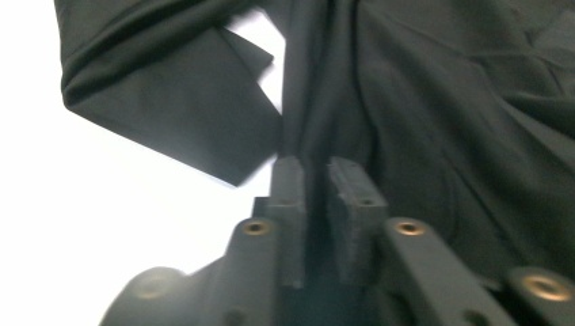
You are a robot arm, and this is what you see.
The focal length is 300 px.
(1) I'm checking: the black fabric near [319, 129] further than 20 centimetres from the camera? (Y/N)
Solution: N
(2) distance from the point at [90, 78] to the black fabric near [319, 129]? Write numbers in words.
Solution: ten centimetres
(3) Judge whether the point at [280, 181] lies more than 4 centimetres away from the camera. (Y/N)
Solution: Y
